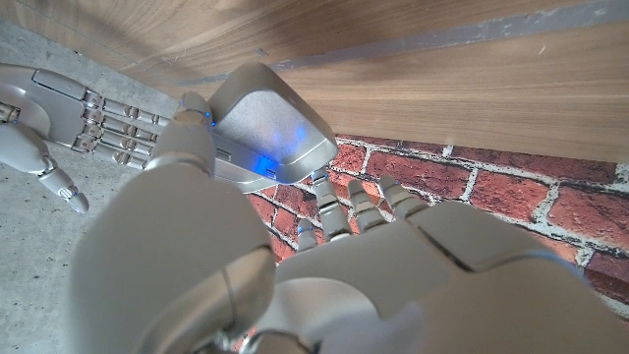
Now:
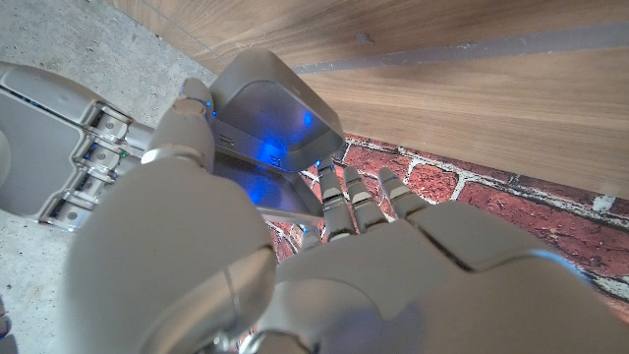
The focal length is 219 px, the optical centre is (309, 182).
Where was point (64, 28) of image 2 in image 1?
out of view
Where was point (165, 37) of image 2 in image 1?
[86, 53]
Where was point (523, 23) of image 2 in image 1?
[340, 41]
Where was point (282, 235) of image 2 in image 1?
hidden
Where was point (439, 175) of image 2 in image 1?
[354, 150]
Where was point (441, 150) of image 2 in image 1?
[351, 130]
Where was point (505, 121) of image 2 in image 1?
[371, 101]
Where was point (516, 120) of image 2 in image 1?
[375, 100]
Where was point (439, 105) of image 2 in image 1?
[330, 95]
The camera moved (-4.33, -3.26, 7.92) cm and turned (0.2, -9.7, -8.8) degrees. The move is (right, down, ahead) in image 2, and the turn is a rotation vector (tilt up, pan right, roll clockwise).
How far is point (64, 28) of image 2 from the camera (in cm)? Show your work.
Same point in image 1: out of view, so can't triangulate
Estimated depth ≈ 49.9 cm
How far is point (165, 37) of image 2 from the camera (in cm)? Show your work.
Same point in image 1: (86, 53)
Lens distortion: small, but non-square pixels can throw off triangulation
Estimated depth ≈ 56.3 cm
